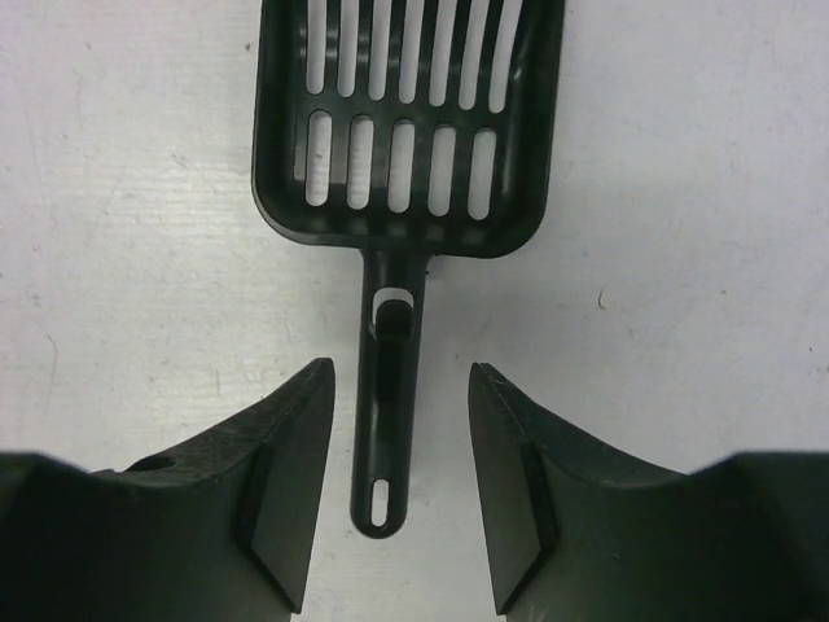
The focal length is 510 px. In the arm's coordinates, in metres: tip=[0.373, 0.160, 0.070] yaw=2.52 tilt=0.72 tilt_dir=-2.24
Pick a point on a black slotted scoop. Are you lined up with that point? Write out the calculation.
Black slotted scoop: pixel (332, 184)
Where the gripper would land if lowered vertically: (398, 339)
Error right in the picture ~ -0.027 m
Error up in the picture ~ 0.060 m
Picture right, in the arm's axes = (cos(yaw), sin(yaw)) = (cos(2.52), sin(2.52)) = (-0.813, 0.582)
Picture up, in the arm's axes = (-sin(yaw), cos(yaw)) = (-0.582, -0.813)
Move = error right * picture right + error up * picture up = -0.027 * (-0.813, 0.582) + 0.060 * (-0.582, -0.813) = (-0.013, -0.064) m
Target = tip + move = (0.373, 0.160) + (-0.013, -0.064) = (0.360, 0.096) m
Length of the move = sqrt((-0.013)**2 + (-0.064)**2) = 0.065 m
Lined up (within 0.02 m)? 0.065 >= 0.02, so no
